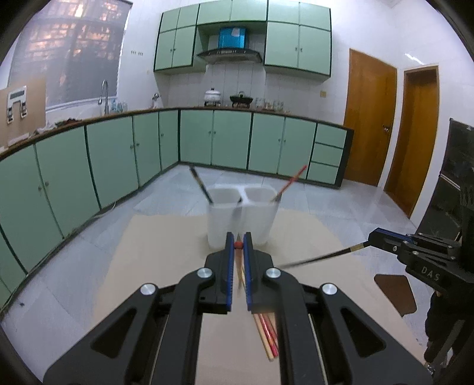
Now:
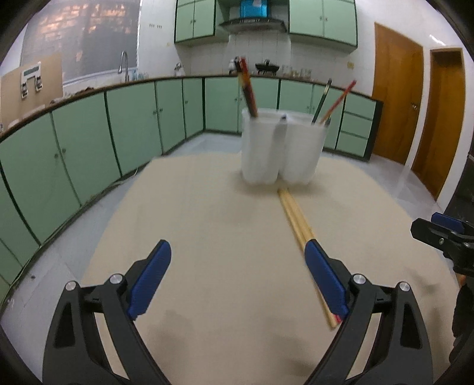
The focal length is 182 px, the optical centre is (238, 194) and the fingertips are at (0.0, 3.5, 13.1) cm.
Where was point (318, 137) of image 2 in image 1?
[271, 211]
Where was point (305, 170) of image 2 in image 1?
[261, 234]
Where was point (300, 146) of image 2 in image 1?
[254, 220]
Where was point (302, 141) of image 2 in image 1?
[256, 216]
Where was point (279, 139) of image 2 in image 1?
[234, 218]
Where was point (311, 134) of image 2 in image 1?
[264, 211]
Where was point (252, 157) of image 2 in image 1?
[214, 231]
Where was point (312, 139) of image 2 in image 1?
[266, 214]
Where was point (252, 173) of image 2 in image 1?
[214, 242]
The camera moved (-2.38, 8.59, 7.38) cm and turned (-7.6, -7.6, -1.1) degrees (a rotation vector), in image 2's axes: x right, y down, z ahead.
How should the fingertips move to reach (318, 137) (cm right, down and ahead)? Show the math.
In image 1: (271, 211)
Lens distortion: too large to triangulate
Depth by eye: about 27.3 cm
Right of the camera: about 13.5 cm
Down from the camera: about -9.5 cm
Offset = (right, down, depth) - fingertips = (13.5, -9.5, 27.3) - (0.0, 3.5, 13.1) = (13.5, -13.0, 14.2) cm
Is that point where the fingertips would close? no
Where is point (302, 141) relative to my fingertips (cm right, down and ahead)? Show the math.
In image 1: (256, 216)
Lens distortion: too large to triangulate
Depth by eye: about 28.1 cm
Right of the camera: about 10.7 cm
Down from the camera: about -8.8 cm
Offset = (right, down, depth) - fingertips = (10.7, -8.8, 28.1) - (0.0, 3.5, 13.1) = (10.7, -12.3, 15.0) cm
Is that point where the fingertips would close? no
